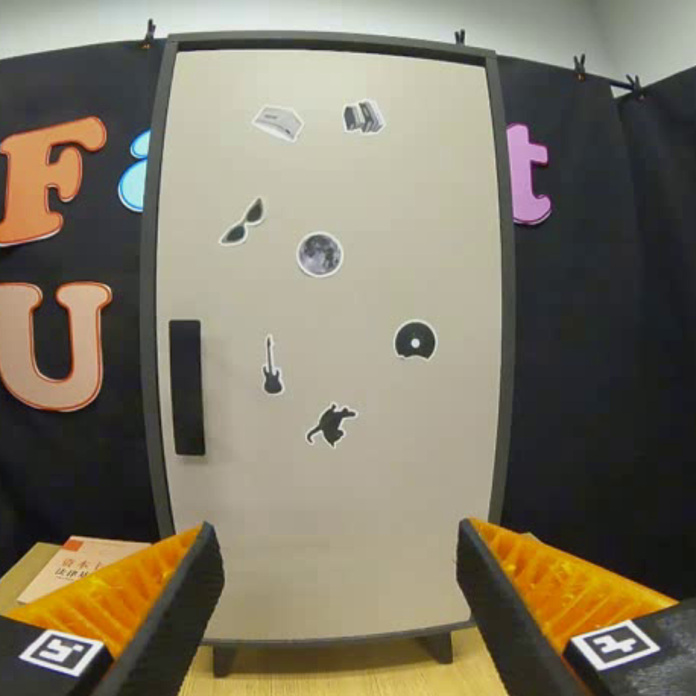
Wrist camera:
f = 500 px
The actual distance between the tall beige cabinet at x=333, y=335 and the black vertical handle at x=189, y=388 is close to 14.5 cm.
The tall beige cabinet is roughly 36.2 cm across.
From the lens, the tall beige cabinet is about 46.0 cm away.
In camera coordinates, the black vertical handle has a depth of 43.9 cm.
